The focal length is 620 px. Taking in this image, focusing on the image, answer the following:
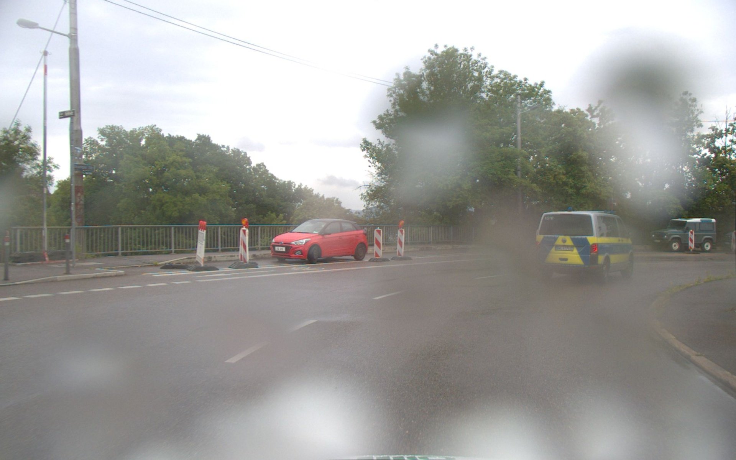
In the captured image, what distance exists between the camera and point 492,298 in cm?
1302

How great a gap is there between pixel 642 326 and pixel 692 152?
35.4 metres

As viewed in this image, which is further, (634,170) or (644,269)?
(634,170)

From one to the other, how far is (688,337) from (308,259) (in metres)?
15.8

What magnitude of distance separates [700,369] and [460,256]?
19.6 meters

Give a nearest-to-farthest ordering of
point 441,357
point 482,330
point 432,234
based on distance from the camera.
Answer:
point 441,357
point 482,330
point 432,234

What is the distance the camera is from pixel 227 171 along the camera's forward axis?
7369 centimetres

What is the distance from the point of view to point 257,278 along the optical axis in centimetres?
1606

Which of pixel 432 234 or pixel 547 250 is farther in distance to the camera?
pixel 432 234

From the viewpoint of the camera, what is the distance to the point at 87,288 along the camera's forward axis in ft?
43.5

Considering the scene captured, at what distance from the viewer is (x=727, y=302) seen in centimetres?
1243

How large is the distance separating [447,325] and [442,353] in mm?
2162

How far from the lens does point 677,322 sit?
9902 mm

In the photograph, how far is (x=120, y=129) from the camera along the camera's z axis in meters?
70.9

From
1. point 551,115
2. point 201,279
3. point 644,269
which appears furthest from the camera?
point 551,115

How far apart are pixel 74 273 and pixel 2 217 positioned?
23.9 metres

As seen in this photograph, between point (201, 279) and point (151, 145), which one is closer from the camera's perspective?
point (201, 279)

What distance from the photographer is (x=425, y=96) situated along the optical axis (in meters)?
45.3

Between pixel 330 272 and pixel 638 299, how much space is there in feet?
27.9

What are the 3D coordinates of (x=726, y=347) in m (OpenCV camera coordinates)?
(4.52, 1.47, 7.92)

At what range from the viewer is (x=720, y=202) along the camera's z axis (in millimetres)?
42806

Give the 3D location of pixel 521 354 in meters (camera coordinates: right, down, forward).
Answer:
(1.85, 1.52, 7.72)

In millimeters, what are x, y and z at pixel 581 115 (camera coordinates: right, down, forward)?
(13935, -7064, 41524)
